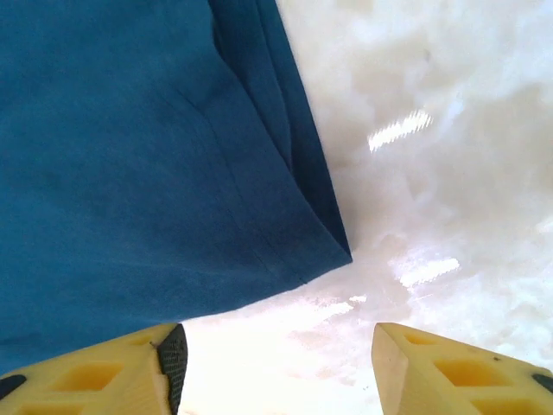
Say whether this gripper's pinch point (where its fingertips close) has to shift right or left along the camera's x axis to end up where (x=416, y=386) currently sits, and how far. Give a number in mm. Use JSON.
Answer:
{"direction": "right", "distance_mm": 27}

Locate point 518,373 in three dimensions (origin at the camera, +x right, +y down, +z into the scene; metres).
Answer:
(0.045, 0.031, 0.063)

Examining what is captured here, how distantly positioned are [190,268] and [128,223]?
0.032m

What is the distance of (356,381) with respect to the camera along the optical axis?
144 mm

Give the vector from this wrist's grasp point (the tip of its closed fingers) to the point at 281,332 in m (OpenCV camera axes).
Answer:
(0.001, 0.017, 0.053)

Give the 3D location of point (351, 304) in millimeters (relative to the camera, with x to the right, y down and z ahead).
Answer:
(31, 38, 140)

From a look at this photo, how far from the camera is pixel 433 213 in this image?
13.0 cm

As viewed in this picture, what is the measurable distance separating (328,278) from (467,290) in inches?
2.13

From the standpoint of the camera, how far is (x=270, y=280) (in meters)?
0.141

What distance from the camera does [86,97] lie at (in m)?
0.138

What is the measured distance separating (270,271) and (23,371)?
88 millimetres

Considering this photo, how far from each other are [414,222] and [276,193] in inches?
2.16

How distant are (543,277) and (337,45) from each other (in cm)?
11.7

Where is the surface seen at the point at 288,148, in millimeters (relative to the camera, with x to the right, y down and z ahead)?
(4, -24, 131)

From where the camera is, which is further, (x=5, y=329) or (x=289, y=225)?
(x=5, y=329)

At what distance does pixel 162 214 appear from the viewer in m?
0.141

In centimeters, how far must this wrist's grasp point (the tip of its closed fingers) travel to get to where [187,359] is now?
2.8

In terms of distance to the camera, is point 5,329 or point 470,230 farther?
point 5,329

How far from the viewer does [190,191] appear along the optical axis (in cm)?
14.0

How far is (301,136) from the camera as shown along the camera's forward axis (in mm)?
132

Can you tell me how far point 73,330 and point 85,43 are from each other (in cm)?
12.7

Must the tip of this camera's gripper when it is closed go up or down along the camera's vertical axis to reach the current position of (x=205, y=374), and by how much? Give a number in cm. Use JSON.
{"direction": "down", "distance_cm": 4.0}

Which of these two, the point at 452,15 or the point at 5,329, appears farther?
the point at 5,329

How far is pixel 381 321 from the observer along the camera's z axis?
0.139 meters

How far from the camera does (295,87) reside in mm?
128
